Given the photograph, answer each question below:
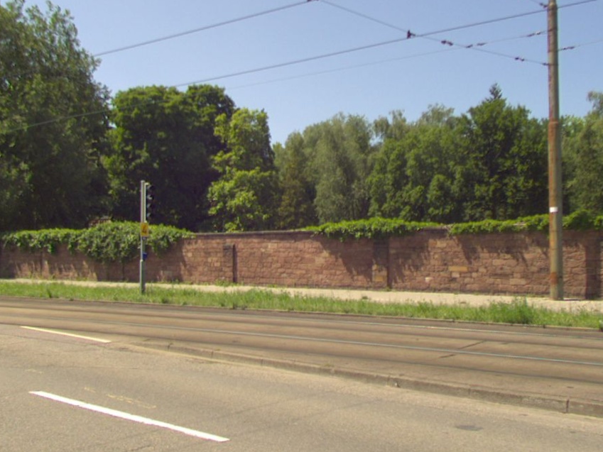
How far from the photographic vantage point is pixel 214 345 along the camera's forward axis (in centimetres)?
1137

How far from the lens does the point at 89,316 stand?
16.9 m

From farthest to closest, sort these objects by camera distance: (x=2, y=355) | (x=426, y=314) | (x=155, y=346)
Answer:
(x=426, y=314) > (x=155, y=346) > (x=2, y=355)

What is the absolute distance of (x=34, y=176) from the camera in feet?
131

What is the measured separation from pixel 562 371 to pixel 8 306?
54.9 feet

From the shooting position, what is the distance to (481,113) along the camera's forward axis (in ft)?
235

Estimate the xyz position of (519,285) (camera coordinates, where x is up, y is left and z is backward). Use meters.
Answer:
(-1.63, -6.08, -20.27)

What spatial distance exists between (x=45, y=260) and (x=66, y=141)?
839cm

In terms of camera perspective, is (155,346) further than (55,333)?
No

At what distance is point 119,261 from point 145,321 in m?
15.7

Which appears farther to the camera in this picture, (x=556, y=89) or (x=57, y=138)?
(x=57, y=138)

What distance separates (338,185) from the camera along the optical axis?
263ft

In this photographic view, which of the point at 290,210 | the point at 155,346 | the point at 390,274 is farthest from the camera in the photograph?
the point at 290,210

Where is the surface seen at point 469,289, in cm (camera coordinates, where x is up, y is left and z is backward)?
(-181, -490, -2118)

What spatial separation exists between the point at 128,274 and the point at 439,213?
43024mm

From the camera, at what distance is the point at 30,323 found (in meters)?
15.0

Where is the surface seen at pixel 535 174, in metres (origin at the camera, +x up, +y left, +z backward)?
(4.73, -22.07, -68.88)

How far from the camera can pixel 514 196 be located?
67865mm

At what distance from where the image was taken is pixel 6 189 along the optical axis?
3918 centimetres

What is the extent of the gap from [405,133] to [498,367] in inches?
2842

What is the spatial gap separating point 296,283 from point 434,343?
44.8ft

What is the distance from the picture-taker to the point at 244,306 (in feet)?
59.2

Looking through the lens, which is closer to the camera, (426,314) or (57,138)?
(426,314)
